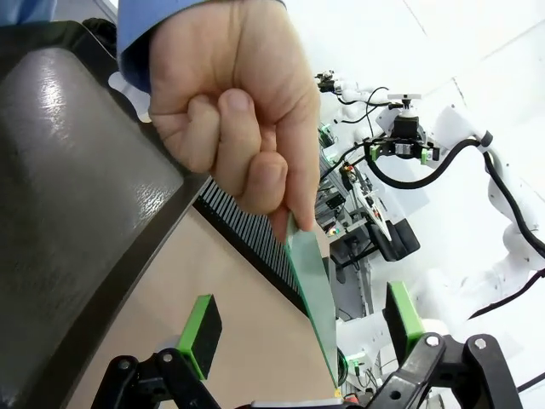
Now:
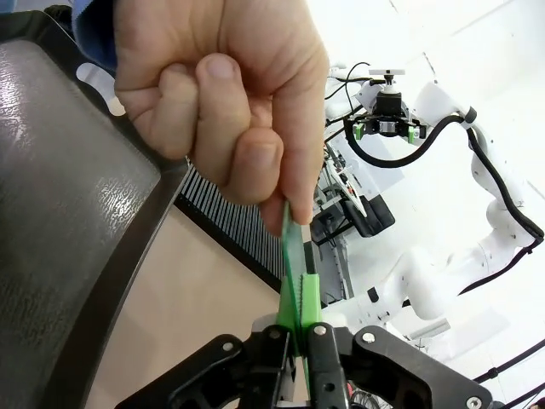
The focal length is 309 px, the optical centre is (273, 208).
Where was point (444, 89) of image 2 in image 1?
[461, 114]
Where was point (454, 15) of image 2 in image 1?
[482, 40]
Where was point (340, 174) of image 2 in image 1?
[366, 197]
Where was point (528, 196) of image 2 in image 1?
[543, 220]
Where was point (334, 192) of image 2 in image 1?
[360, 215]
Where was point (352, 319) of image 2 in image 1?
[367, 336]
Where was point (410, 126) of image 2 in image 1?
[424, 148]
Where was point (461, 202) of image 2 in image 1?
[486, 229]
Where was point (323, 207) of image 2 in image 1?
[348, 229]
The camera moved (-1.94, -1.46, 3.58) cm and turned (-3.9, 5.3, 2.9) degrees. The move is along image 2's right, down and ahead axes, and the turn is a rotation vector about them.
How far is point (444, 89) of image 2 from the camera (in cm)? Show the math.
Same point in image 1: (461, 114)
Lens distortion: too large to triangulate
Depth ≈ 61.3 cm
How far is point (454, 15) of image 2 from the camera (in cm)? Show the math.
Same point in image 1: (482, 40)
Lens distortion: too large to triangulate
Depth ≈ 307.6 cm
